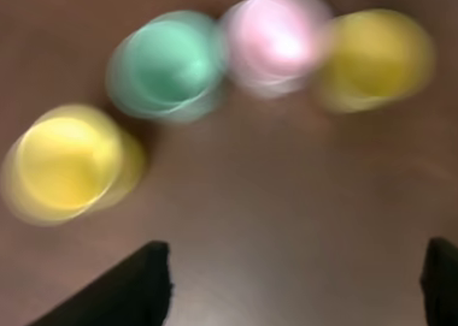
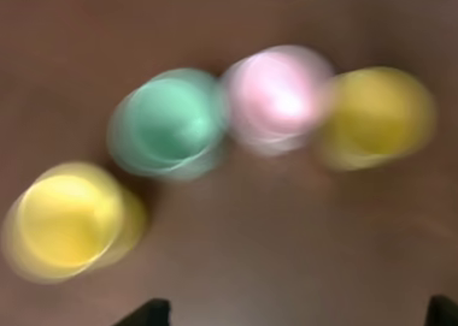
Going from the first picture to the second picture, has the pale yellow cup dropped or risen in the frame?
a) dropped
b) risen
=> a
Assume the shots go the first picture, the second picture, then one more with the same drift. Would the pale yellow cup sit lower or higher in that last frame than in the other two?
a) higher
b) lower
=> b
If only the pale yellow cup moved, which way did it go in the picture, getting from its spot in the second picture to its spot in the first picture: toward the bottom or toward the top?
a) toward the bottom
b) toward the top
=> b
